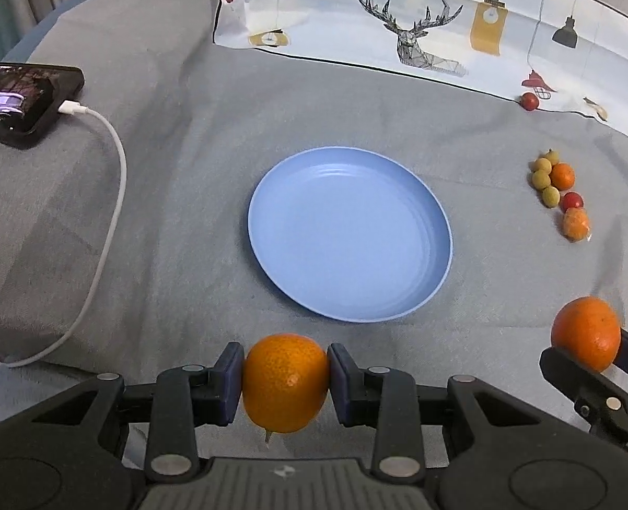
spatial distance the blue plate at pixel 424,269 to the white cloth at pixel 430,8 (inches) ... 19.5
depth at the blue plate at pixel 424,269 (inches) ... 14.3
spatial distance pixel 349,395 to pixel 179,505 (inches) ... 2.4
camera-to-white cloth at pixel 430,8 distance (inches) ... 22.1
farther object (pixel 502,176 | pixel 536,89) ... pixel 536,89
